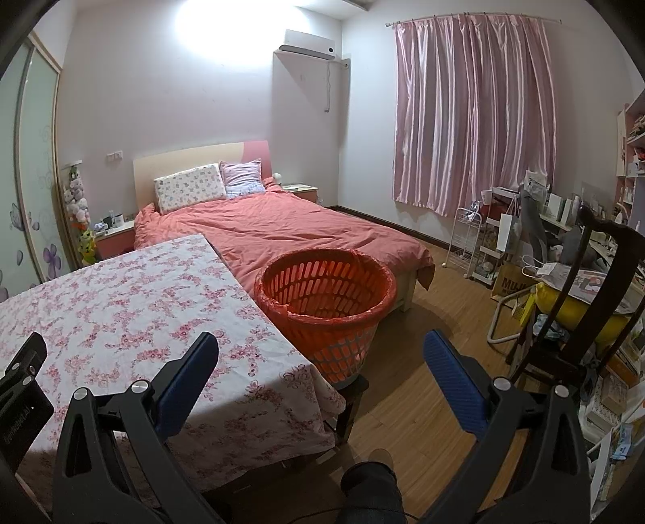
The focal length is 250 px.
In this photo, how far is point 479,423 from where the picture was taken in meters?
0.056

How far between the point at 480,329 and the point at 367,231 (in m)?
0.951

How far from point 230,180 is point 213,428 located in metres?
2.388

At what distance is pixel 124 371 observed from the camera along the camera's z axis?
22.6 centimetres

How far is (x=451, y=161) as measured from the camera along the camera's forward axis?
199.5 cm

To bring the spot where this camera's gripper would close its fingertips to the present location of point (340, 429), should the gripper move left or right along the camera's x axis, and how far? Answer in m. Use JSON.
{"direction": "right", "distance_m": 0.052}

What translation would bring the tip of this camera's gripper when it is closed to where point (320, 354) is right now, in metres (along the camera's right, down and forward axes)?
(-0.005, 0.123, 0.282)

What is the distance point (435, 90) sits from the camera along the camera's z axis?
1877mm

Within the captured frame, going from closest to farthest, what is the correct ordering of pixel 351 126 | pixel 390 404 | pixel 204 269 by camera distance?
pixel 204 269, pixel 390 404, pixel 351 126

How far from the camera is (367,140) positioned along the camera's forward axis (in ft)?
9.234

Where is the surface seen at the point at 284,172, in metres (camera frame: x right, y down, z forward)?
(-0.466, -1.076, 2.818)

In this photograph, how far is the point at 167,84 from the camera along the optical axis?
157.5 cm

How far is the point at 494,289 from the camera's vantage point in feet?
5.149

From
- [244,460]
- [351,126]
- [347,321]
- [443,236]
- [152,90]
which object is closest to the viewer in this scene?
[244,460]

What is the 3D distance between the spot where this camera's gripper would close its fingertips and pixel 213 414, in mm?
189

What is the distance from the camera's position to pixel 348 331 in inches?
14.72

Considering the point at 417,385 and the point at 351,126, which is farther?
the point at 351,126

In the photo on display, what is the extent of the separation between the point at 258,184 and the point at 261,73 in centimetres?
133.7

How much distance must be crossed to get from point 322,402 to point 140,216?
84.32 inches

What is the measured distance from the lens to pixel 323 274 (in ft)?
2.030

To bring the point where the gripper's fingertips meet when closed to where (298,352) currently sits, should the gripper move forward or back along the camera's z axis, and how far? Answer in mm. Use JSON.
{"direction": "forward", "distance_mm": 169}

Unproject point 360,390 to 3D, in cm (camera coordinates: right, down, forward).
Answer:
(9.0, 30.8, 53.8)

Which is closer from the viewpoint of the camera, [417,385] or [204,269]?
[204,269]

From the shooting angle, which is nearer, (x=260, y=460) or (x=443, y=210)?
(x=260, y=460)

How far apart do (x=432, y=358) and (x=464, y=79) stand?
2.667 metres

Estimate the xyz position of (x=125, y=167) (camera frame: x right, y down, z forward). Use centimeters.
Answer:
(-186.0, -89.6, 165.7)

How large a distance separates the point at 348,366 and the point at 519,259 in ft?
5.826
